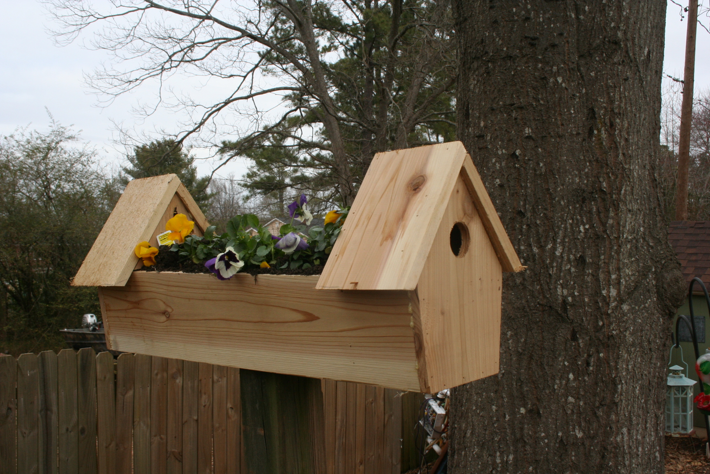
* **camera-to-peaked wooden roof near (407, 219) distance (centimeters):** 91.6
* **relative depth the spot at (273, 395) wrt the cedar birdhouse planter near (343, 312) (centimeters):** 27.3
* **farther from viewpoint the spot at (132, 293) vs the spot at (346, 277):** spot at (132, 293)
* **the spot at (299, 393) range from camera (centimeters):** 127.0
